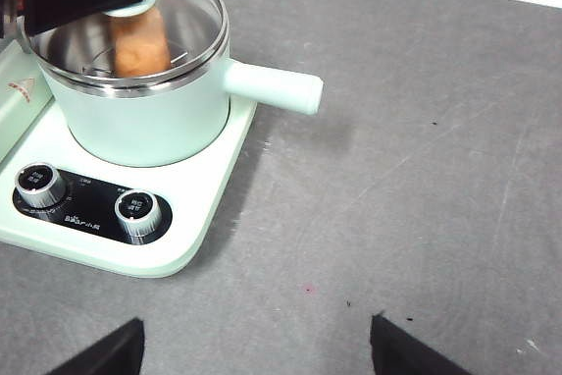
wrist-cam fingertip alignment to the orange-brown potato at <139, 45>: left 4 inches, up 3 inches
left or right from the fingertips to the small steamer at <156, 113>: left
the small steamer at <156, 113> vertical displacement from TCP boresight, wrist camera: up 1 inch
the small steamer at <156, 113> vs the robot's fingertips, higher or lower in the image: higher
